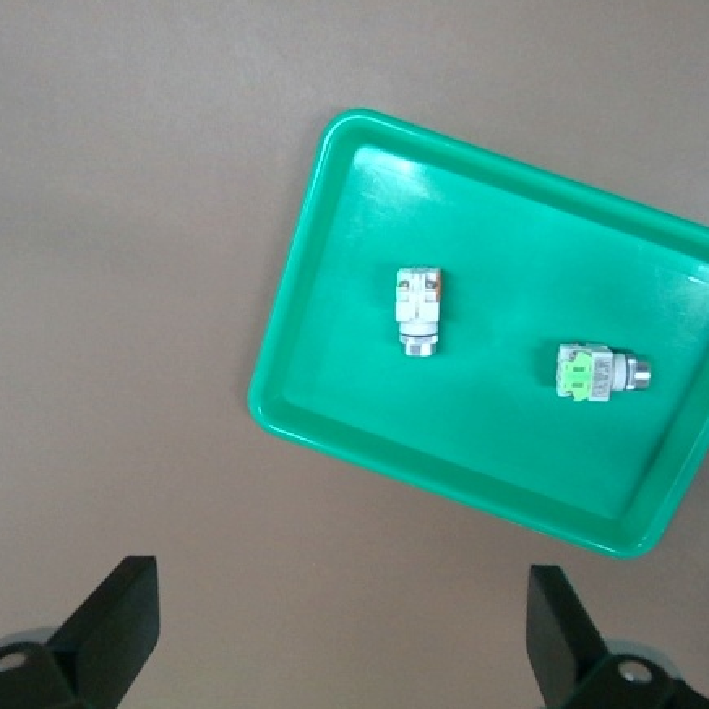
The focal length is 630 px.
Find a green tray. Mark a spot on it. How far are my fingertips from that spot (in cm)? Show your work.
Where the fingertips would meet: at (343, 600), depth ~ 16.4 cm
Green tray: at (549, 262), depth ~ 45.9 cm
Forward = object depth - fingertip depth = 45.9 - 16.4 = 29.5 cm
Right of the fingertips ~ 13.2 cm
Down from the fingertips ~ -13.5 cm
Distance = sqrt(forward**2 + right**2 + down**2) = sqrt(29.5**2 + 13.2**2 + (-13.5)**2) = 35.0 cm
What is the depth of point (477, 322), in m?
0.478
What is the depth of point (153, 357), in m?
0.517
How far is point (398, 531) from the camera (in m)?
0.534
